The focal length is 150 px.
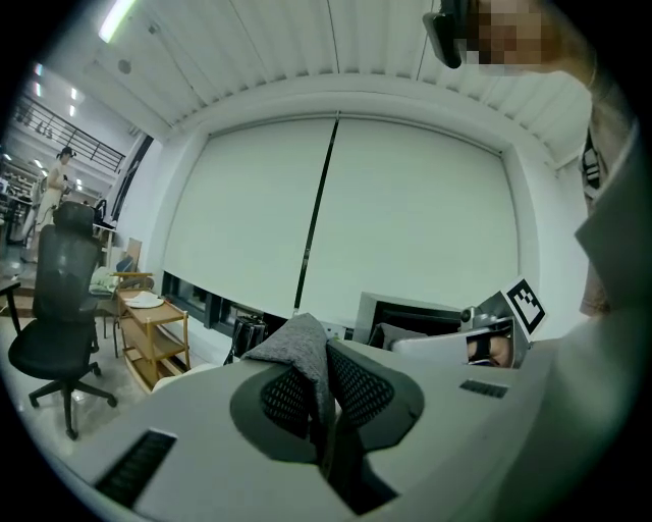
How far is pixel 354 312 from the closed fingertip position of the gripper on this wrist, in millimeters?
865

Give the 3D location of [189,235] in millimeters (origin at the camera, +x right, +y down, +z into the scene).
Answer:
(-1343, -260, 1211)

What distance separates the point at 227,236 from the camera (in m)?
1.124

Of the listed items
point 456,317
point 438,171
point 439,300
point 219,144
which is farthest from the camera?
point 219,144

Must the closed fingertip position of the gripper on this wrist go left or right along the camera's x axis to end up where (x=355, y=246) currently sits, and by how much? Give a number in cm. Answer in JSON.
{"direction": "right", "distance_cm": 17.2}

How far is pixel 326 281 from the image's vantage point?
96.7cm

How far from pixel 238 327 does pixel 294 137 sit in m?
1.618

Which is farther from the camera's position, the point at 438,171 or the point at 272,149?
the point at 272,149

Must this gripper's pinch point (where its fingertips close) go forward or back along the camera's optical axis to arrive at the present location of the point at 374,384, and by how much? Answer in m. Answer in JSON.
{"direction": "back", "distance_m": 0.049}

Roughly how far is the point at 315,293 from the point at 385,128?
4.878 feet

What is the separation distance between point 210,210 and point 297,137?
1.049m

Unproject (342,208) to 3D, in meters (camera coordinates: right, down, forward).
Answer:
(0.109, -0.360, 1.011)

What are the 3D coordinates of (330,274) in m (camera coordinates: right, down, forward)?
(0.024, 0.085, 0.969)

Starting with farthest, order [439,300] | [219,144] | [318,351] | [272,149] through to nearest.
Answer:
[219,144]
[272,149]
[439,300]
[318,351]

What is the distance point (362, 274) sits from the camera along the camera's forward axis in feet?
3.090

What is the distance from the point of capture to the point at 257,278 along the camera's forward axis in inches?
40.75

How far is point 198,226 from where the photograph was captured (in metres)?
1.202

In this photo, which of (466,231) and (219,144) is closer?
(466,231)

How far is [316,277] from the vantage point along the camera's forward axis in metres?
0.980

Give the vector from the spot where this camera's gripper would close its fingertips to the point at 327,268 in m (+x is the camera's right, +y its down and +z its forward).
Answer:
(-0.003, -0.007, 0.866)

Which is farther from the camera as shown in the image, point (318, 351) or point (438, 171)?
point (438, 171)

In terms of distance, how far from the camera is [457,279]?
0.845m

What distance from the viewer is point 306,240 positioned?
39.92 inches

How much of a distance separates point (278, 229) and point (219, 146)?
1.472 meters

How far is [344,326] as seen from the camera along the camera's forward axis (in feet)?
3.018

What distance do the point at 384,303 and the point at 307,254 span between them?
0.711 meters

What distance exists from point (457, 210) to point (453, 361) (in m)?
1.239
